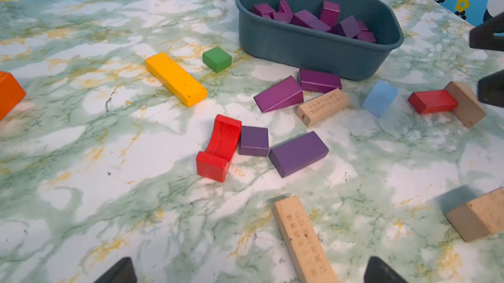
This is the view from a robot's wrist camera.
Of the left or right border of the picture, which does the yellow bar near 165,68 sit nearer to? Left
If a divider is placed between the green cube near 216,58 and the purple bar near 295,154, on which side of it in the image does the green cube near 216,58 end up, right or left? Left
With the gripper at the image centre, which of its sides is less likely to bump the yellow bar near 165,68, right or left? Right
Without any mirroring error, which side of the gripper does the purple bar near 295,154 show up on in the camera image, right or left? Right
